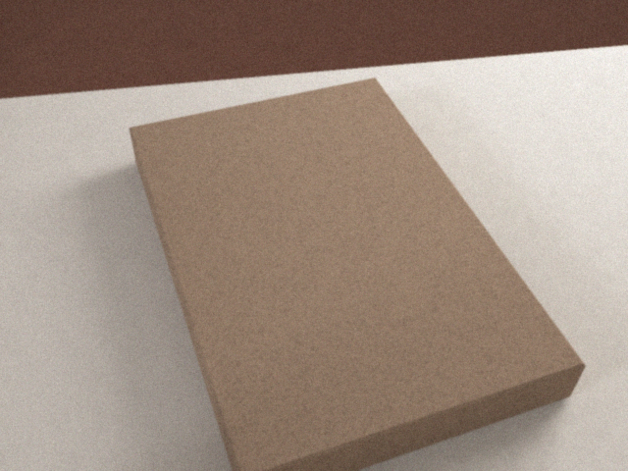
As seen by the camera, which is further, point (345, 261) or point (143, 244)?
point (143, 244)

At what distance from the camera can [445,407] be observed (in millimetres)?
221

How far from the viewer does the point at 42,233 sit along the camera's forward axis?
294 mm

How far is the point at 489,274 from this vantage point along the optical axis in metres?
0.257

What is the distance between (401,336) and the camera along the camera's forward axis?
0.782ft

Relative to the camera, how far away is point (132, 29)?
2.689m

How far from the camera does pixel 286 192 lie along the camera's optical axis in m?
0.283

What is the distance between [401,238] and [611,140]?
136mm

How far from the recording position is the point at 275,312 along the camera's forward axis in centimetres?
24.4

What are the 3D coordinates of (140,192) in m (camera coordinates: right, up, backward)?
(-0.073, 0.018, -0.311)

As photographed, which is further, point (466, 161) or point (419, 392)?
point (466, 161)

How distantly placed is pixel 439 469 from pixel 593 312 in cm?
8.9

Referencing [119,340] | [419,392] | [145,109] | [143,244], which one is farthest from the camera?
[145,109]

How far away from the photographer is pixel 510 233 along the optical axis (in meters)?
0.299

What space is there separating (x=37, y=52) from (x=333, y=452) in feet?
8.693

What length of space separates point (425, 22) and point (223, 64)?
789 millimetres

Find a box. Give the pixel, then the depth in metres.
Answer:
[340, 284], 0.253 metres

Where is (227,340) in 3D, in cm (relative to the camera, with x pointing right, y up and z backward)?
(-2.8, -3.3, -23.6)
